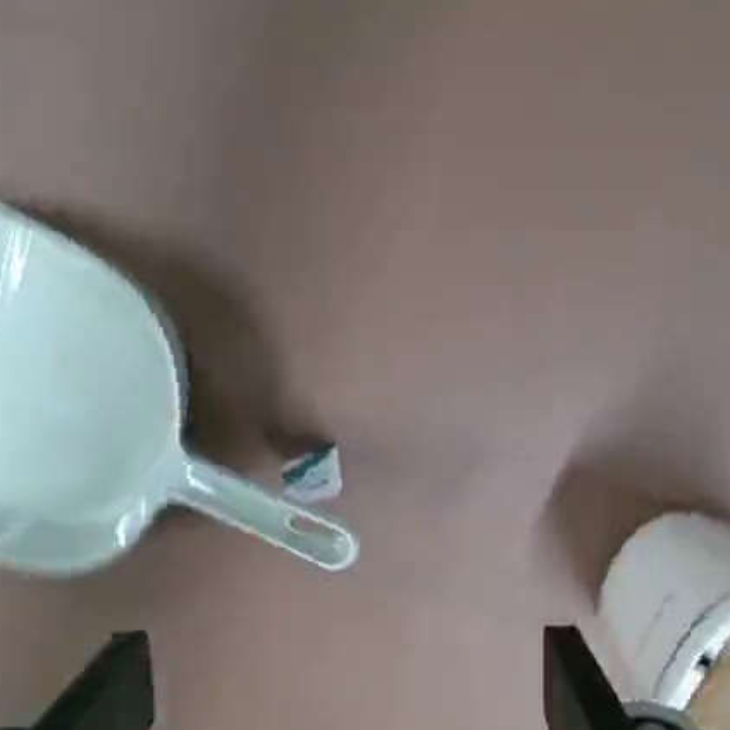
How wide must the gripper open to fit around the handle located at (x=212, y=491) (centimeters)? 2.9 cm.
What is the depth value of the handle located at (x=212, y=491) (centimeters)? 43.7 cm.
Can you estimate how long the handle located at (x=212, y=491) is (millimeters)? 125 mm.
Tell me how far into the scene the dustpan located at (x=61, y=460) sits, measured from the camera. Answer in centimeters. 47.2 cm.
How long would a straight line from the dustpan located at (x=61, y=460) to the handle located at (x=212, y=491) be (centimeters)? 12.4 cm.
